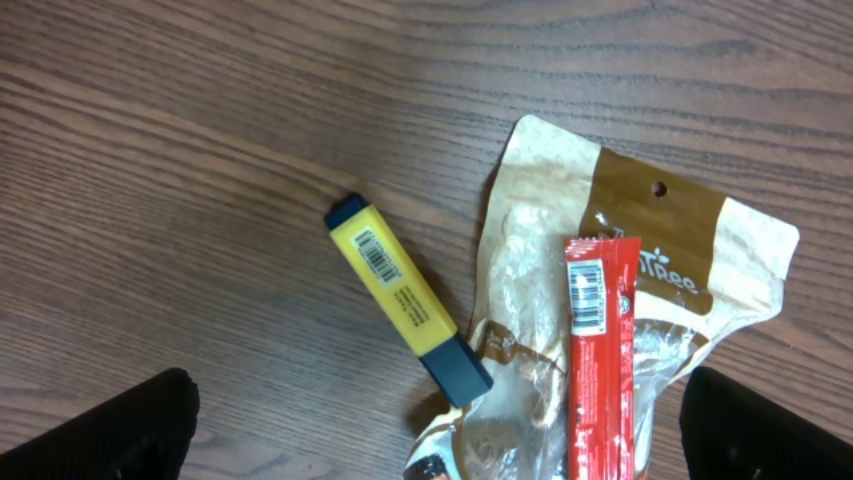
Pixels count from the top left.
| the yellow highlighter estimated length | 12 cm. |
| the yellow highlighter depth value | 20 cm. |
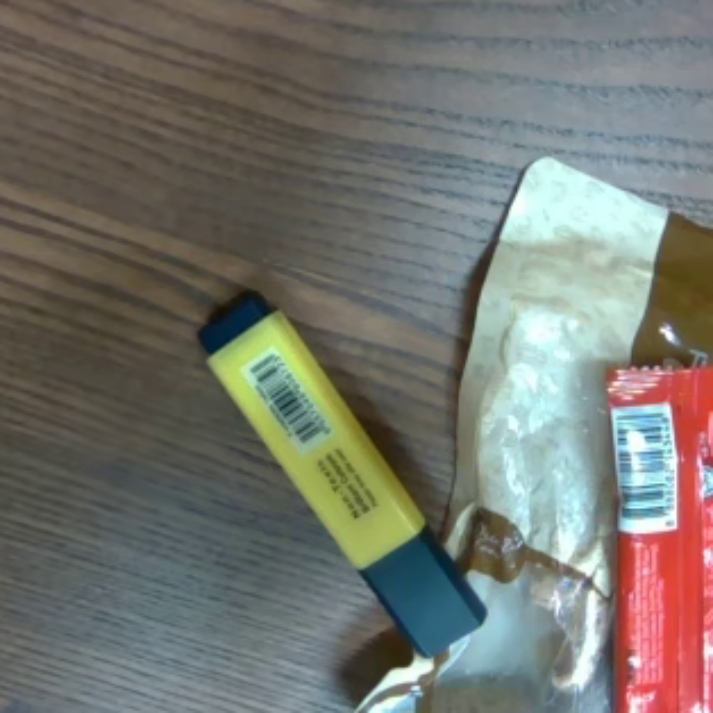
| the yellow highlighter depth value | 20 cm. |
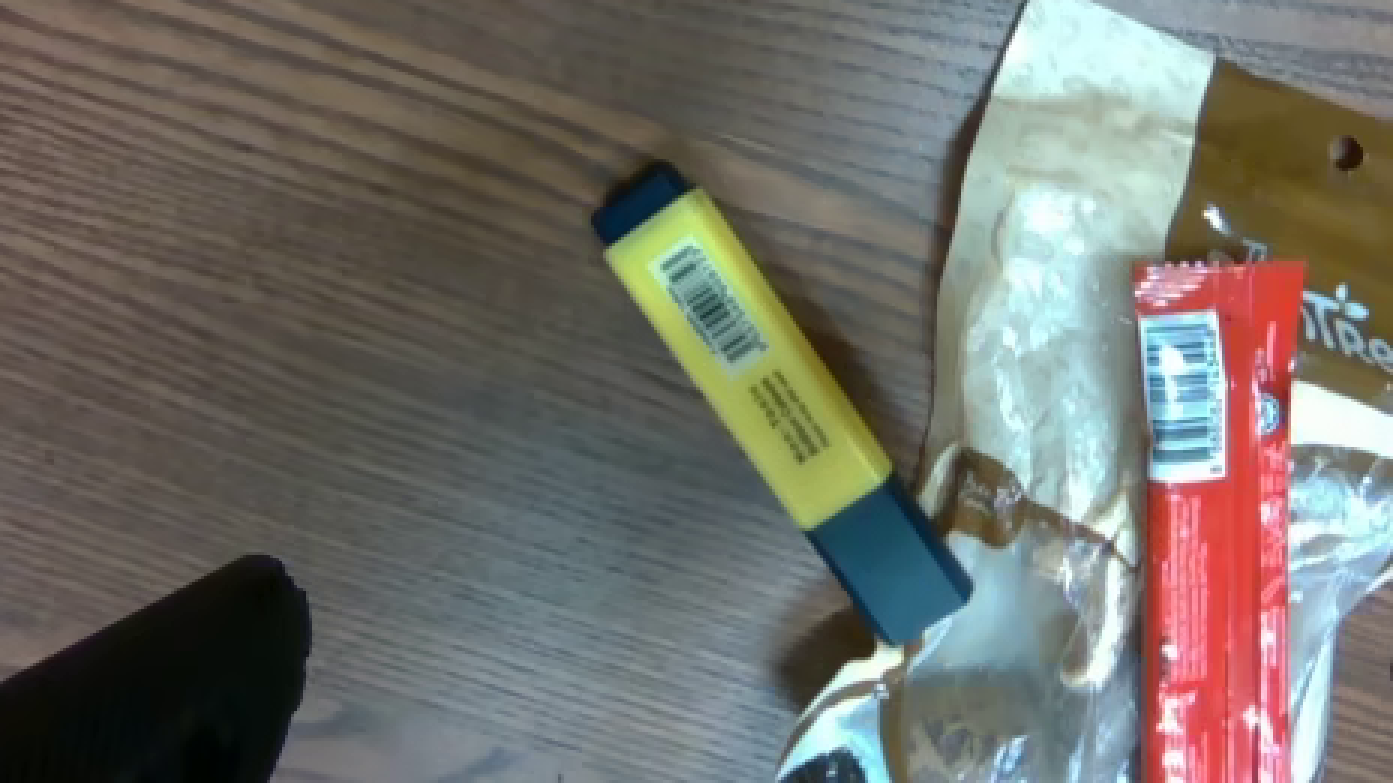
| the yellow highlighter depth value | 20 cm. |
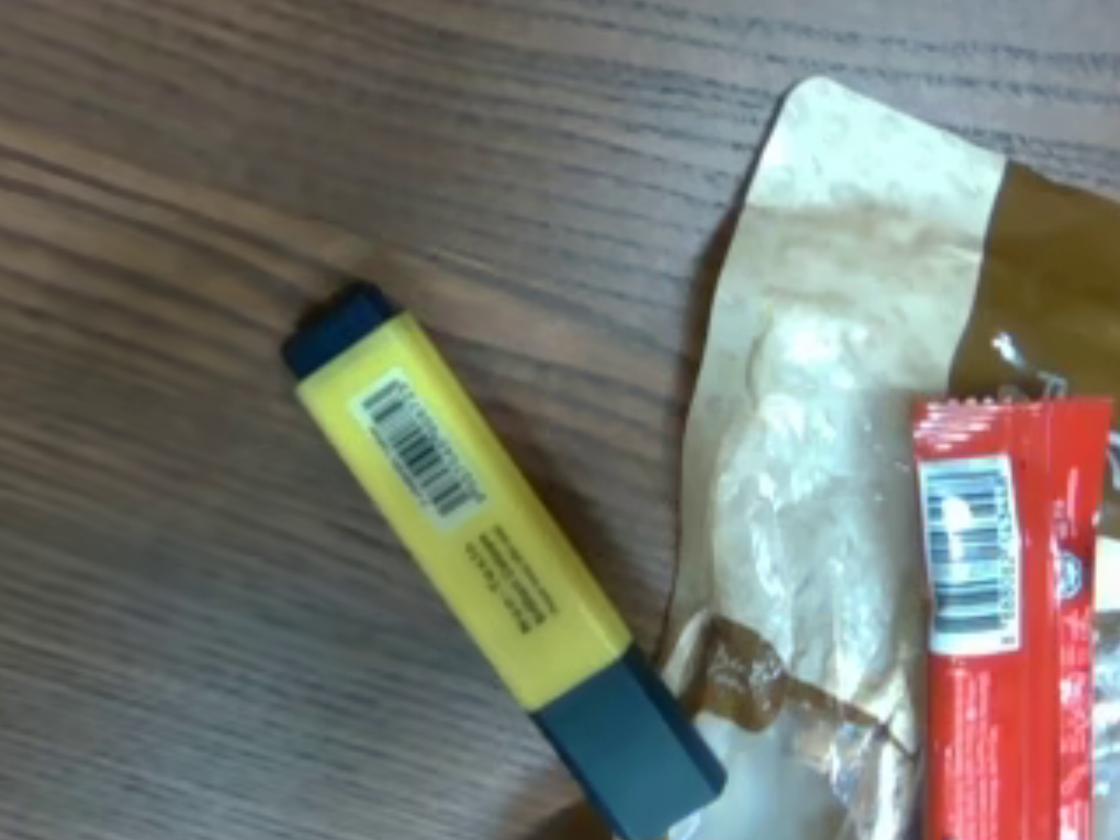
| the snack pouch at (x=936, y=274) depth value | 21 cm. |
